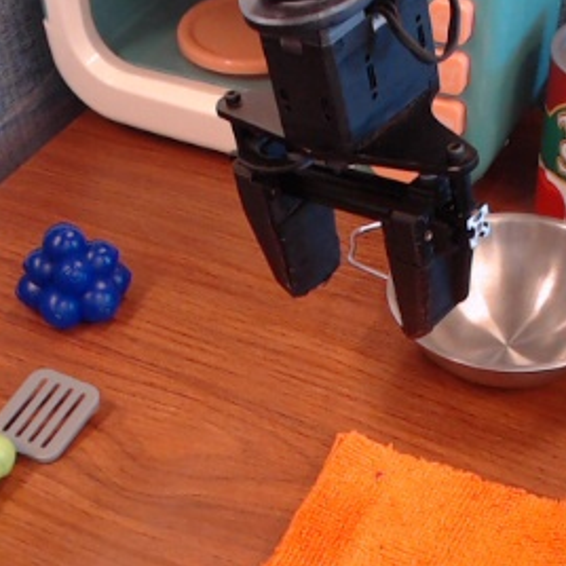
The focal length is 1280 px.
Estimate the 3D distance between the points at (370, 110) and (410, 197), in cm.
2.8
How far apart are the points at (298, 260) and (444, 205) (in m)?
0.075
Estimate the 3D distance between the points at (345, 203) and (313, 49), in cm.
5.8
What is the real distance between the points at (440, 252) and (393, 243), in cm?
1.4
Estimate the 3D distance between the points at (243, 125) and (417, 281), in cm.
8.5
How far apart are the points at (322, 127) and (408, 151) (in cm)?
2.7
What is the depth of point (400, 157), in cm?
37.3
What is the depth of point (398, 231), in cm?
38.2
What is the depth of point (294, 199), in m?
0.428
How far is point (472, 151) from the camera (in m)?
0.367
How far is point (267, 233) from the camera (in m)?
0.430
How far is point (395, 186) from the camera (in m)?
0.395
